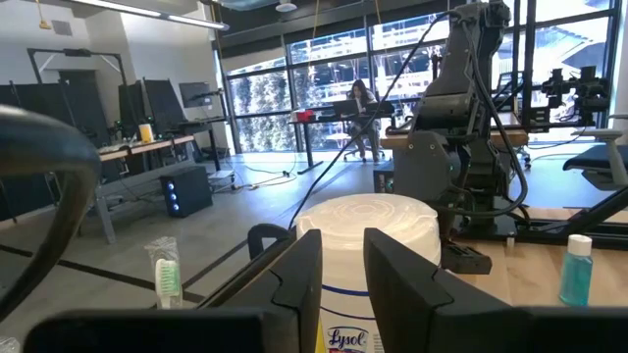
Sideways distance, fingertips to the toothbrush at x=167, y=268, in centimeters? left: 13.2 centimeters
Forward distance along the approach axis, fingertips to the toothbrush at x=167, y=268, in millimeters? 121 millimeters
